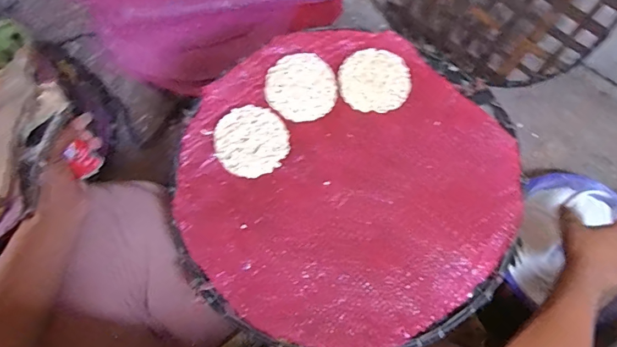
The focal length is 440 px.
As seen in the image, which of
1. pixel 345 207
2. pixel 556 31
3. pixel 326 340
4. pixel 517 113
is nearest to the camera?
pixel 326 340

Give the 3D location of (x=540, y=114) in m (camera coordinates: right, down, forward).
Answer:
(0.383, -0.098, 0.703)

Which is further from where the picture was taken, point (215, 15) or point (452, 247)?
point (215, 15)

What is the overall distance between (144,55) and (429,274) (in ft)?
1.975

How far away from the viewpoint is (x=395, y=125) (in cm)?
48.5

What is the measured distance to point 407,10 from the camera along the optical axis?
0.737 metres

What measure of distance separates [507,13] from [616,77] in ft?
0.649

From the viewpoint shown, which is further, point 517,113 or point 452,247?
point 517,113

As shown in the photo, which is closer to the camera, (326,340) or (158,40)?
(326,340)

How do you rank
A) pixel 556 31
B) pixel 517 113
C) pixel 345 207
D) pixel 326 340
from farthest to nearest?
1. pixel 517 113
2. pixel 556 31
3. pixel 345 207
4. pixel 326 340

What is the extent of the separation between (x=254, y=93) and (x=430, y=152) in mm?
206

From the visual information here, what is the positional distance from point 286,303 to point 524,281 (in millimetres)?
364

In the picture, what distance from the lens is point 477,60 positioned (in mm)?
704

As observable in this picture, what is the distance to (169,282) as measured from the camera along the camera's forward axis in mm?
499

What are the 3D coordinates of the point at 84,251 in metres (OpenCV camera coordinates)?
(-0.231, 0.081, 0.474)

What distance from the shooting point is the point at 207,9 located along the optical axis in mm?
782

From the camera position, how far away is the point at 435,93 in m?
0.487

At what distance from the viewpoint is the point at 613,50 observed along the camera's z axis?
1.944ft

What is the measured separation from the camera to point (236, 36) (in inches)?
30.68

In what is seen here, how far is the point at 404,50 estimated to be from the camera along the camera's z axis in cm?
50.6

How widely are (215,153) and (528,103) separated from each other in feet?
1.738

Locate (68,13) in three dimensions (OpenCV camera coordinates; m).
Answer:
(-0.407, -0.272, 0.802)

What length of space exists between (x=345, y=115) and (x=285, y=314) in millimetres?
222
